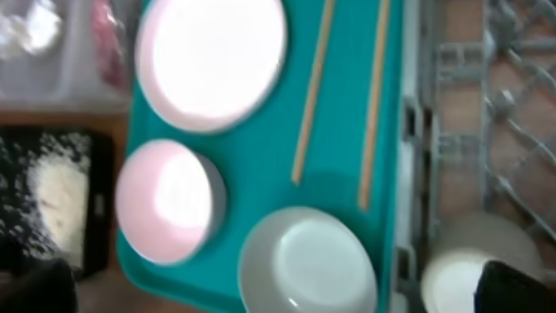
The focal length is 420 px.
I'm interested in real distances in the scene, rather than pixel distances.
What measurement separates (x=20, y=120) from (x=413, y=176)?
0.56m

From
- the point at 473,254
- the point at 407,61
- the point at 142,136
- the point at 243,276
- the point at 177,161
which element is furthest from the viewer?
the point at 142,136

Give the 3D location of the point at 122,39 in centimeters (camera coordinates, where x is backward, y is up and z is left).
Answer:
(-47.7, 13.6, 18.1)

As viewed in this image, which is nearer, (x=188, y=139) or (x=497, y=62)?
(x=497, y=62)

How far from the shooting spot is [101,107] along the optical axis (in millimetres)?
507

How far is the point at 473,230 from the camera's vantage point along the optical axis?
0.901 feet

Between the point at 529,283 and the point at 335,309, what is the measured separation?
0.32m

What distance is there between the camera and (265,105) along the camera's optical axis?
0.42m

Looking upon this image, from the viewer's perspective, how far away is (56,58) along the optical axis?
560 mm

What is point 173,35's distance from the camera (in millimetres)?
465

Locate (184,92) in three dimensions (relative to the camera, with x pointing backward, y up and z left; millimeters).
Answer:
(-459, 71, 104)

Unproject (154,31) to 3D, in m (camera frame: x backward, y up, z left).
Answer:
(-0.468, 0.143, 0.141)

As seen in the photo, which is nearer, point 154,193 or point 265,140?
point 265,140

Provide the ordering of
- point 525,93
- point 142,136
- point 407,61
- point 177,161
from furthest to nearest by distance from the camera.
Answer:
point 142,136
point 177,161
point 525,93
point 407,61

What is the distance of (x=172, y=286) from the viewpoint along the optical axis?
45.9 centimetres

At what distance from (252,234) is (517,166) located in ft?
0.72

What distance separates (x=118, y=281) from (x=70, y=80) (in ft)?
0.79

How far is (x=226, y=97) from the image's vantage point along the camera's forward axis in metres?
0.44

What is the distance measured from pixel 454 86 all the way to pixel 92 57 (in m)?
0.36

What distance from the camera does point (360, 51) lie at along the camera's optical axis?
0.38 meters

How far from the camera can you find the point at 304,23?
404mm

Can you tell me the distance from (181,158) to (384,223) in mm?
216

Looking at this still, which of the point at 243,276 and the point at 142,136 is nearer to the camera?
the point at 243,276
